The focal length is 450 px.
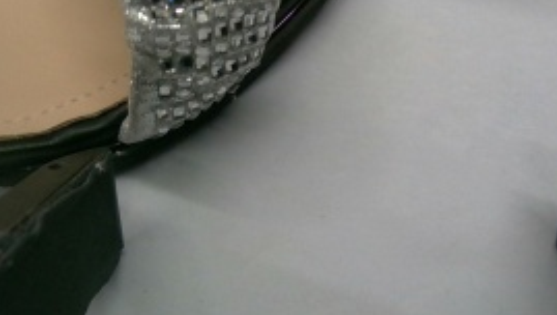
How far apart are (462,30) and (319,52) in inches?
1.66

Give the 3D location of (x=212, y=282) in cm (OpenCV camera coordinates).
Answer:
(-1.4, 2.7, 9.8)

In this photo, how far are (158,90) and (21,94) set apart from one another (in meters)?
0.035

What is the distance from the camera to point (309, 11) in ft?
0.404

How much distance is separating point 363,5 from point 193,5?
0.071 m

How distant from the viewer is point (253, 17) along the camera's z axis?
0.082 m

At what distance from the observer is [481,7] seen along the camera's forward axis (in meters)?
0.129

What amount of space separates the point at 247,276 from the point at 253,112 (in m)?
0.041

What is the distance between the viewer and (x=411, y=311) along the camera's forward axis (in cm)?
9.4

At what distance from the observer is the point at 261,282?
9.8 cm

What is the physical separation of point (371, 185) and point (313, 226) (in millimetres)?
17

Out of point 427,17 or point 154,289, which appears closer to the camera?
point 154,289

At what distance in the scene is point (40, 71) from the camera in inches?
3.95

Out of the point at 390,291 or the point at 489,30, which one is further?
the point at 489,30

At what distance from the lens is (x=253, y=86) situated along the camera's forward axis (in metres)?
0.120

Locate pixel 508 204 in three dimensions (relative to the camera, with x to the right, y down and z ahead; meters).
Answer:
(0.053, 0.011, 0.103)

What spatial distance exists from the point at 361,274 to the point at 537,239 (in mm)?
41

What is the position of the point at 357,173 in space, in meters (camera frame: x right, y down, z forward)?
(0.019, 0.004, 0.108)

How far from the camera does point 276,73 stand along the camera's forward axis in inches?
4.77

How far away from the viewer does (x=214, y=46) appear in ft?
0.265

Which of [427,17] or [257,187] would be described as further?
[427,17]
